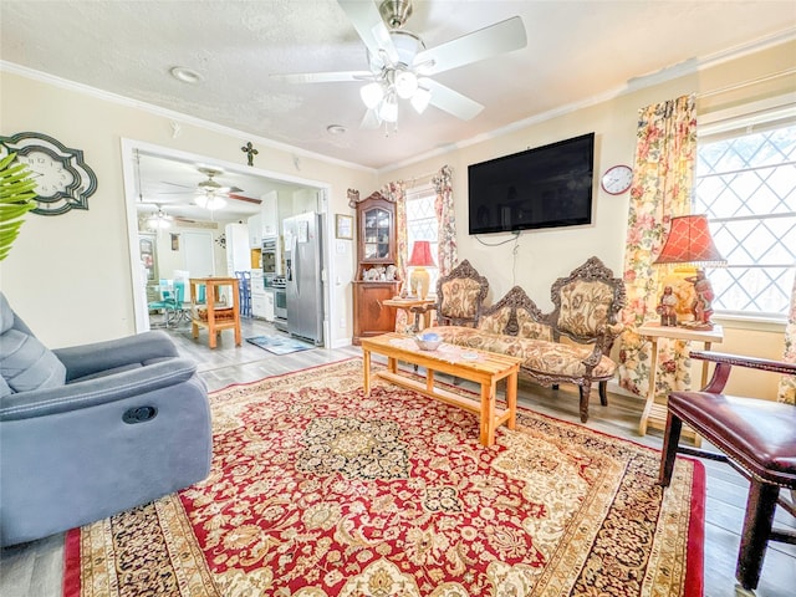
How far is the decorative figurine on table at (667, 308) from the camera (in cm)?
210.7
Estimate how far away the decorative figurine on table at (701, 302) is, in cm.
200.2
